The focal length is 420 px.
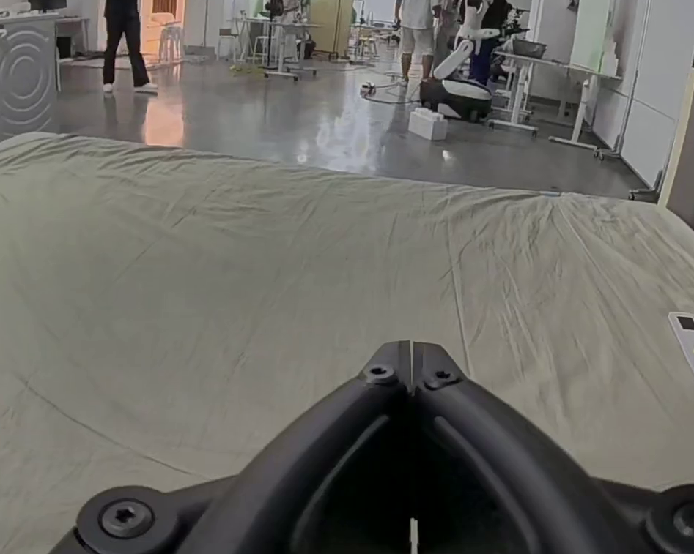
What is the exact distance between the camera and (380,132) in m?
3.12

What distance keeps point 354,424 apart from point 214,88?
4917 millimetres

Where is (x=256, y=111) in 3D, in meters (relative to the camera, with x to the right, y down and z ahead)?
(-0.857, -1.453, 3.530)

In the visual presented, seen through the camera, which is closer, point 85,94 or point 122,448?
point 122,448

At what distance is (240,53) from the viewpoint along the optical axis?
19.194 ft

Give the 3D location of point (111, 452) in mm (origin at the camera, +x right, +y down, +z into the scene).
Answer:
(-221, 175, 340)

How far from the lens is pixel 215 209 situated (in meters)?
0.76

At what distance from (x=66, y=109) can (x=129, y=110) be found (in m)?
0.72

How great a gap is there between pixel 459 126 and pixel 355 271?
10.873 feet

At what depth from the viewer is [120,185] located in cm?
80.3

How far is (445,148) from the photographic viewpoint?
284.8cm

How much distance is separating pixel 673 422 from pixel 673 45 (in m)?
2.77

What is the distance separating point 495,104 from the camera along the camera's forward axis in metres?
4.09

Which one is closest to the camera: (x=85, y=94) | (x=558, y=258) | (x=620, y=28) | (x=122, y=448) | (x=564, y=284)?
(x=122, y=448)

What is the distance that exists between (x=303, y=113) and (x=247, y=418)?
354.5 cm

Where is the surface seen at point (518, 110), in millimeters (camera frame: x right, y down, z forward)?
(1665, -1587, 3565)

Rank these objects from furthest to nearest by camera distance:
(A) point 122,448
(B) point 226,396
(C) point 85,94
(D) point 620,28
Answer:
(C) point 85,94 > (D) point 620,28 > (B) point 226,396 > (A) point 122,448

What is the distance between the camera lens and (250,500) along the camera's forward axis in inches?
2.30

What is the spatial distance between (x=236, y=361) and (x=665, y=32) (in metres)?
3.19

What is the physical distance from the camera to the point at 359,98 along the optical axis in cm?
422.6

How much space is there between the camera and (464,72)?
3.64 meters

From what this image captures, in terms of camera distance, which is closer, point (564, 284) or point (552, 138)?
point (564, 284)

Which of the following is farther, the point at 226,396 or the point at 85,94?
the point at 85,94
